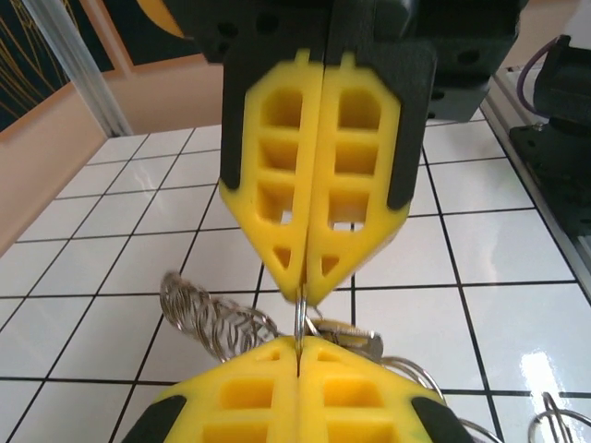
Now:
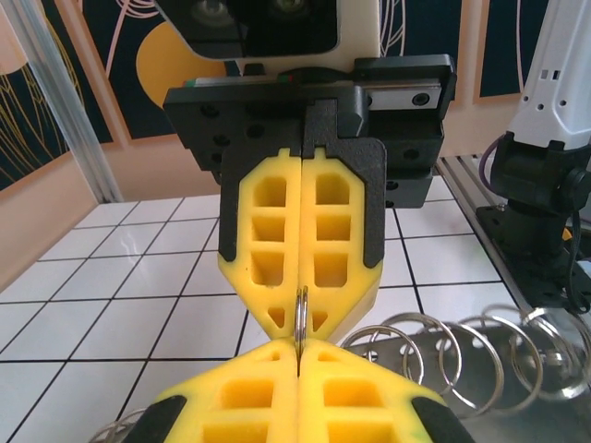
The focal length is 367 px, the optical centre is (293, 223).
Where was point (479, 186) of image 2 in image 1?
[514, 104]
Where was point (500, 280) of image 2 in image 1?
[532, 206]
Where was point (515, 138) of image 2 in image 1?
[571, 44]
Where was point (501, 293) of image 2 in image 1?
[534, 220]
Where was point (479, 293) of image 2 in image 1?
[509, 221]
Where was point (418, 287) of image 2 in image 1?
[444, 216]
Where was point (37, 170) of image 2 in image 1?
[39, 104]
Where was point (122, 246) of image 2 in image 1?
[137, 181]
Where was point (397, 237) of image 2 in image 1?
[422, 163]
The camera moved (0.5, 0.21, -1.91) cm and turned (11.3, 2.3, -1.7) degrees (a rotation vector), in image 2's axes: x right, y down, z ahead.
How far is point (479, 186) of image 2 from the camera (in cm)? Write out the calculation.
Match in image 1: (514, 104)
Lens distortion: small
Without the rotation = (514, 104) rotated by (-11.3, -2.3, 1.7) degrees = (488, 188)
Disparity in x = 488 - 479 = 9 px, too small to triangulate
Depth by eye ≈ 61.1 cm
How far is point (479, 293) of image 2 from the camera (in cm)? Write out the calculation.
Match in image 1: (509, 221)
Lens distortion: small
Without the rotation = (509, 221) rotated by (-11.3, -2.3, 1.7) degrees = (493, 300)
Disparity in x = 493 - 479 = 14 px
Pixels from centre = 493 - 293 = 200 px
Depth = (focal length × move right - pixels from centre × move ahead) / disparity = (367 × 0.5 - 200 × (-1.91)) / 14 = (183.5 - (-382)) / 14 = 565.5 / 14 = 40.4 cm
